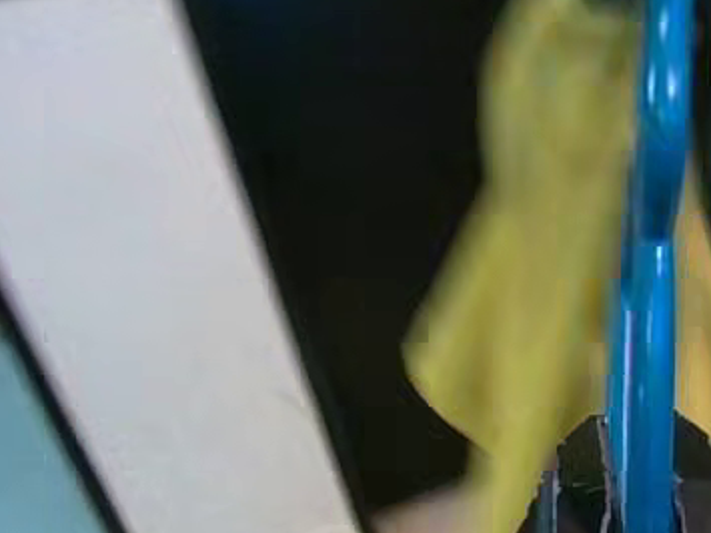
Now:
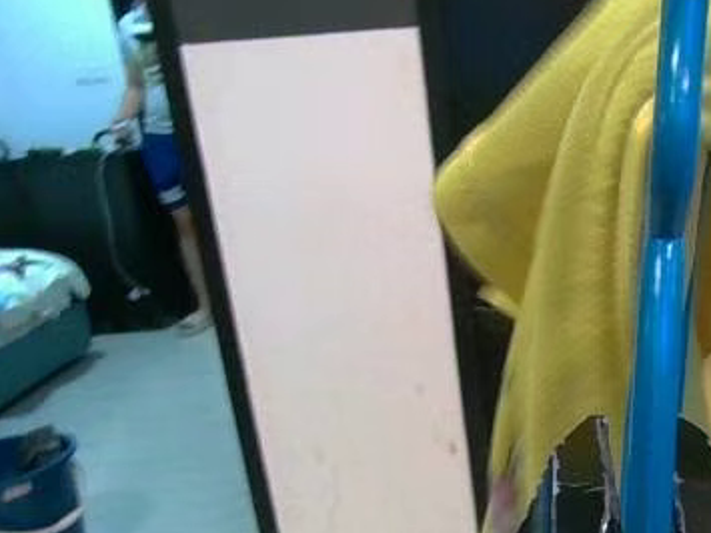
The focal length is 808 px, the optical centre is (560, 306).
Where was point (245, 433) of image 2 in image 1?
[67, 436]
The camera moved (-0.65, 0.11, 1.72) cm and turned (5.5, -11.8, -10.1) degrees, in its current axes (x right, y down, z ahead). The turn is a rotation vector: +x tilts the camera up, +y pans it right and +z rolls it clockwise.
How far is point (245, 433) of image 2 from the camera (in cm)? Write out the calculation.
In image 1: (67, 436)
Lens distortion: small
With the camera's turn undone = (67, 436) rotated by (-5.5, 11.8, 10.1) degrees = (247, 432)
Parallax in x = 247 - 245 = 2 px, too small to triangulate
Estimated depth ≈ 111.9 cm
